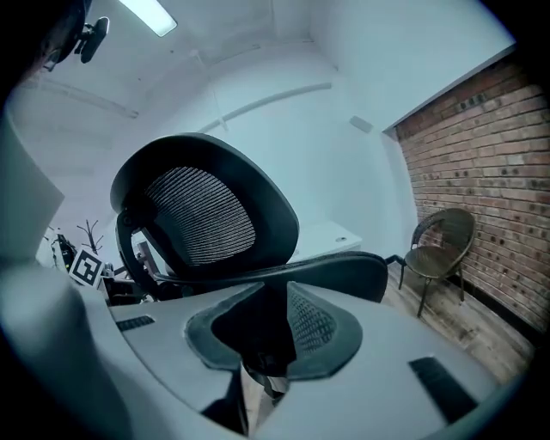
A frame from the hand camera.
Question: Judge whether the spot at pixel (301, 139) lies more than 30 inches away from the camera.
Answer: yes

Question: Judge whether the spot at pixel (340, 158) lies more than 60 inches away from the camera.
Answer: no

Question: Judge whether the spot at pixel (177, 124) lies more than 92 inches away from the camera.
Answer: no

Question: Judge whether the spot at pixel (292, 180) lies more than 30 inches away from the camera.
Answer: yes

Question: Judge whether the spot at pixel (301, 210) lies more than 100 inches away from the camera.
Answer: no

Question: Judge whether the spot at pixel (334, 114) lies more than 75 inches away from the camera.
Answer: no

